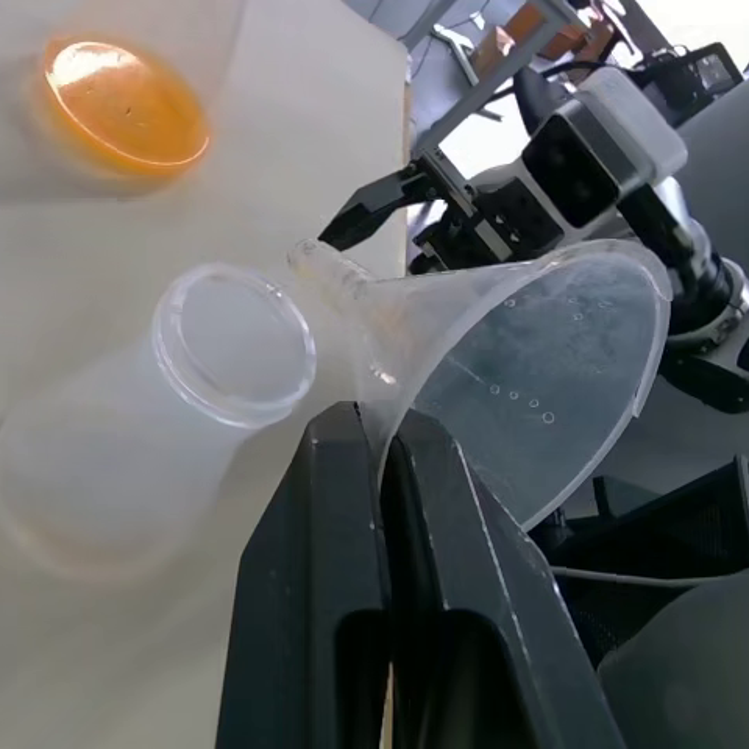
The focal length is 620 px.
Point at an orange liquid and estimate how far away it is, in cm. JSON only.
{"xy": [120, 102], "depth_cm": 32.5}
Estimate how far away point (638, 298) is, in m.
0.113
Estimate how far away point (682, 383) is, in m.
0.393
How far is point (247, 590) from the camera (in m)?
0.062
